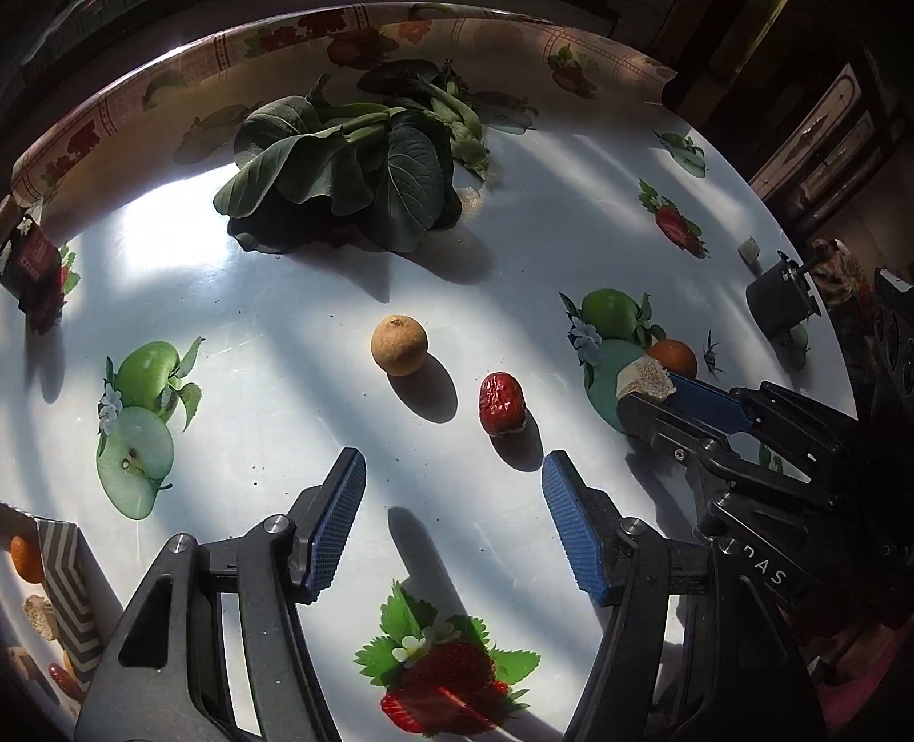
what's the real distance the red date at <502, 410> to the beige chunk at <645, 377>
A) 0.042 m
B) 0.068 m
C) 0.026 m
D) 0.016 m
-> B)
Edge to edge, how wide is the red date at <502, 410>?
A) 0.116 m
B) 0.064 m
C) 0.019 m
D) 0.035 m
-> C)
